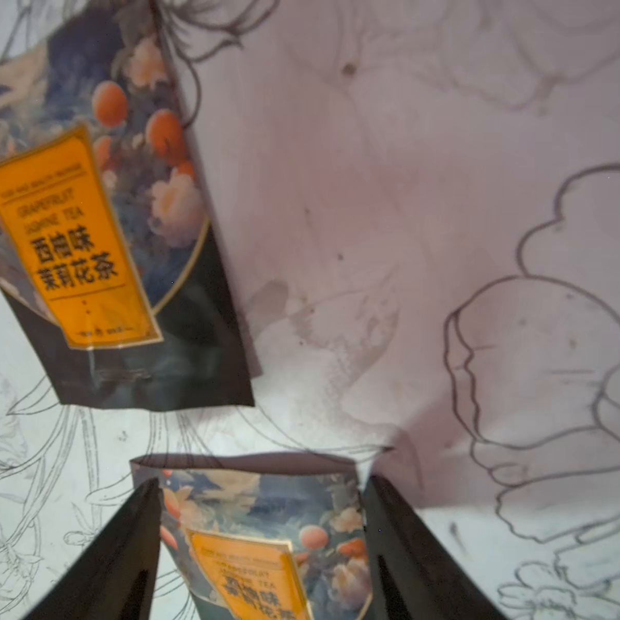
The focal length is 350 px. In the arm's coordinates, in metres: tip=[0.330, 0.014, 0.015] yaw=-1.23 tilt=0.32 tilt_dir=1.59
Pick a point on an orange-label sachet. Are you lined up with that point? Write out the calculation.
Orange-label sachet: at (259, 547)
Spot straight below the gripper: (272, 478)
Offset right in the picture: about -0.003 m
Offset up in the picture: about -0.027 m
Picture right, in the arm's axes = (cos(yaw), sin(yaw)) = (cos(-1.23), sin(-1.23)) = (0.334, -0.942)
Picture up, in the arm's axes = (-sin(yaw), cos(yaw)) = (0.942, 0.334)
Move = offset right * picture right + offset up * picture up = -0.003 * (0.334, -0.942) + (-0.027) * (0.942, 0.334) = (-0.026, -0.006) m
Goal = tip + move = (0.330, 0.014) + (-0.026, -0.006) = (0.304, 0.008) m
Distance to move = sqrt((-0.026)^2 + (-0.006)^2) = 0.027 m
Lined up (within 0.02 m)? 0.027 >= 0.02, so no
